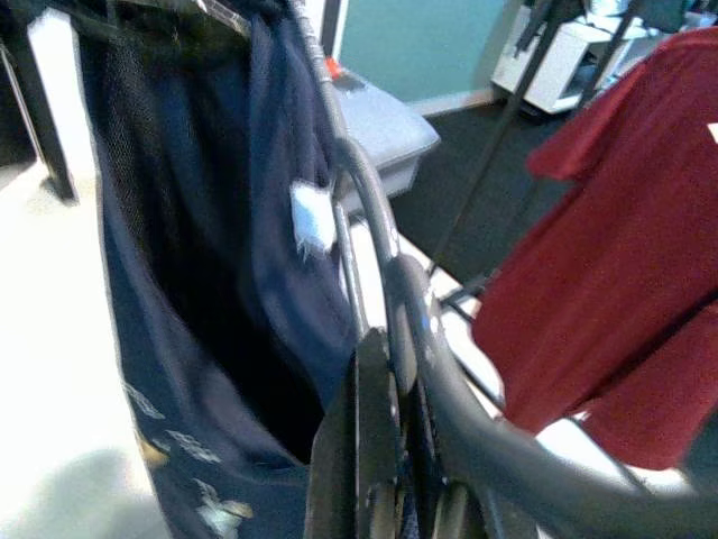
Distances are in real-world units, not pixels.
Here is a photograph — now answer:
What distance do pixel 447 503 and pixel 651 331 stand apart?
58.4cm

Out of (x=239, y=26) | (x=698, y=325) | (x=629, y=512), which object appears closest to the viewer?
(x=629, y=512)

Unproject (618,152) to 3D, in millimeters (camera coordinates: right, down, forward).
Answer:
(330, -139, 584)

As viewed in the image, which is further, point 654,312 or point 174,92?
point 654,312

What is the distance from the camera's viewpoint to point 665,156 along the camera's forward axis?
520 mm

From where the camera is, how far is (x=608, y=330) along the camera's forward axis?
58.2 centimetres

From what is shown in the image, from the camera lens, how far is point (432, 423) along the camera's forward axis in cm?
7.2

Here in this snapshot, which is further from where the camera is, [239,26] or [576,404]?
[576,404]

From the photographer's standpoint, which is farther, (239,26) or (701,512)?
(239,26)

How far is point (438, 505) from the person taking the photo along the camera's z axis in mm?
69

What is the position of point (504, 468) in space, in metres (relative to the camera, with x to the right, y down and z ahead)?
(0.021, 0.031, 0.067)

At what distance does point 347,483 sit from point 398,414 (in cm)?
1.4

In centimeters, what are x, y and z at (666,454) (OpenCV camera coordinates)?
(37.3, 23.6, 55.5)

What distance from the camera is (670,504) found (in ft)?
0.217

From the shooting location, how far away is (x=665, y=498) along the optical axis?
66mm

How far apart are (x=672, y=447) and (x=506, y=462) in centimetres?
62.7

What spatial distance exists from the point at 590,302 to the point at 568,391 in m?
0.142

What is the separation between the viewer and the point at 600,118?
62.6 cm

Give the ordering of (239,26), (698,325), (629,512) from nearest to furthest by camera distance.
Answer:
(629,512) < (239,26) < (698,325)

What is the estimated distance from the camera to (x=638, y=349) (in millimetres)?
564

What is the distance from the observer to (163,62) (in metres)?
0.178

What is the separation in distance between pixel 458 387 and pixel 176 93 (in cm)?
16.9
